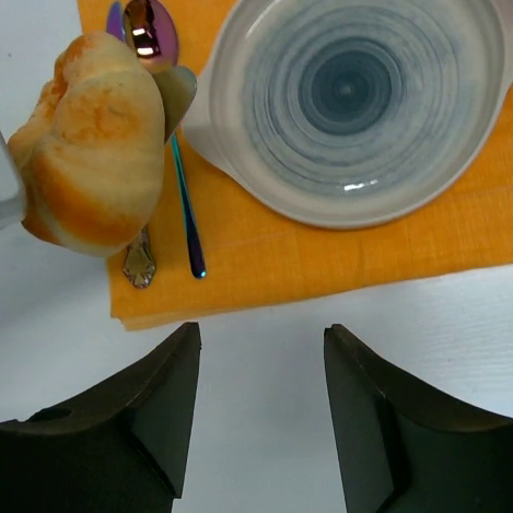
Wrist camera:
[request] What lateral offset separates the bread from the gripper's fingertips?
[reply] 7.1 centimeters to the left.
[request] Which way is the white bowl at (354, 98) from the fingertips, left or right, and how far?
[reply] 6.0 centimeters to the right.
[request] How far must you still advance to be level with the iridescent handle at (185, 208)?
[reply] 16.0 centimeters.
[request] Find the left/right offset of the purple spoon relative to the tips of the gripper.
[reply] 8.2 centimeters to the left.
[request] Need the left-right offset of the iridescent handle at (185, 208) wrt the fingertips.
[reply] 5.7 centimeters to the left.
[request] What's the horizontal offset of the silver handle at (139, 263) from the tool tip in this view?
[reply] 9.4 centimeters to the left.
